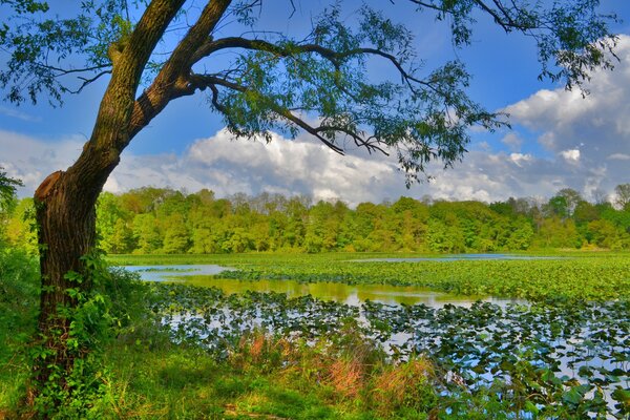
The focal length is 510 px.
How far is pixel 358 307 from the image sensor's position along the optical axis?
1274 centimetres

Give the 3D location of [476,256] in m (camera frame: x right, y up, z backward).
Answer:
(16.22, -4.70, -51.69)

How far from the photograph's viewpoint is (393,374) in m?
5.73

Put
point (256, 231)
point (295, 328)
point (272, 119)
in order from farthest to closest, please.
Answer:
point (256, 231), point (295, 328), point (272, 119)

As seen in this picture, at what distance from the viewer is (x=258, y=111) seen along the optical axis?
21.5 feet

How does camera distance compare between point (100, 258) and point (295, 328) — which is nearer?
point (100, 258)

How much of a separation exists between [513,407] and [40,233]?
4.91m

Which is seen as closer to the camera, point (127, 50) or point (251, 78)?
point (127, 50)

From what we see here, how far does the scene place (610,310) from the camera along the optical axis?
12.0m

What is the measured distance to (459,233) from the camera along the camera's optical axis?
63.8 meters

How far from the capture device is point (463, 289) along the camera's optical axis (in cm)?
1727

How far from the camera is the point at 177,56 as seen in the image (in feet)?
17.3

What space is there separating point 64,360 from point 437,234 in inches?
2390

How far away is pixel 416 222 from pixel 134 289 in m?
59.6

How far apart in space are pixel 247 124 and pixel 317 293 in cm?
995

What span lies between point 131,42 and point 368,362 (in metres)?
4.58

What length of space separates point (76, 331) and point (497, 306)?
10363 mm

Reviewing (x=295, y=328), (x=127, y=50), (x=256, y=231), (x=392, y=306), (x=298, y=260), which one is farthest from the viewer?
(x=256, y=231)

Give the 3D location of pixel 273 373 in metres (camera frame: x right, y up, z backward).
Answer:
(-0.52, -2.04, -6.40)

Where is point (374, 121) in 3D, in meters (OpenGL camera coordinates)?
(0.88, 1.32, -7.63)

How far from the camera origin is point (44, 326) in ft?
15.0

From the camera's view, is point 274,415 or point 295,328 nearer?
point 274,415

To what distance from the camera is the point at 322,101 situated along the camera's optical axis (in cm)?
697
